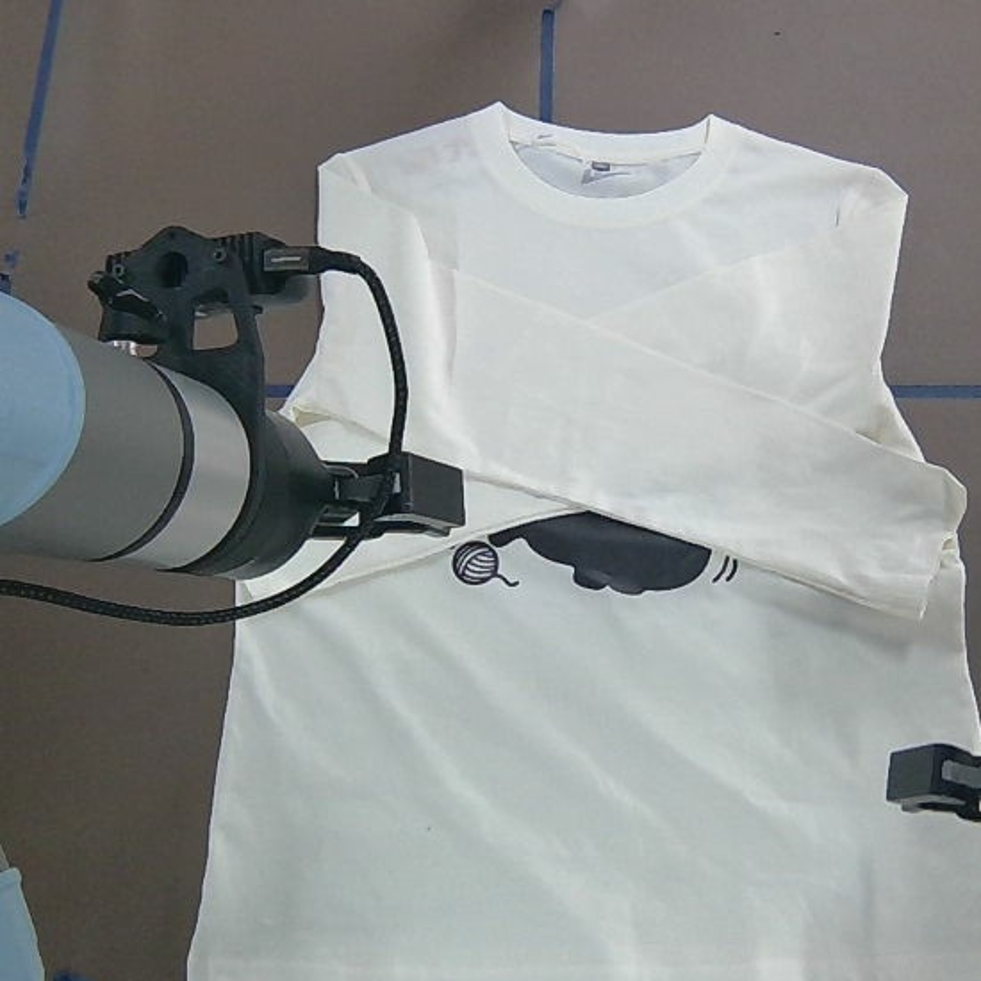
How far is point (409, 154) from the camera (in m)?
0.966
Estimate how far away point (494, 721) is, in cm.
81.0
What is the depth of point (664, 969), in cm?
75.6
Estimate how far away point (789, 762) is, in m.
0.804
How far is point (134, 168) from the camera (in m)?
0.961
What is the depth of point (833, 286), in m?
0.927
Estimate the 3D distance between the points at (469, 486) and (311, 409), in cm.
12.8
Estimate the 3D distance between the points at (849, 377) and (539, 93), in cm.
34.1
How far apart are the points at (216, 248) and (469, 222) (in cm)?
47.2
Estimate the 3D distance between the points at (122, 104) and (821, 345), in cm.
57.5
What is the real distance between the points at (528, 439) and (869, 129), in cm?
38.2
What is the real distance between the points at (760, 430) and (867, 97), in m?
0.313
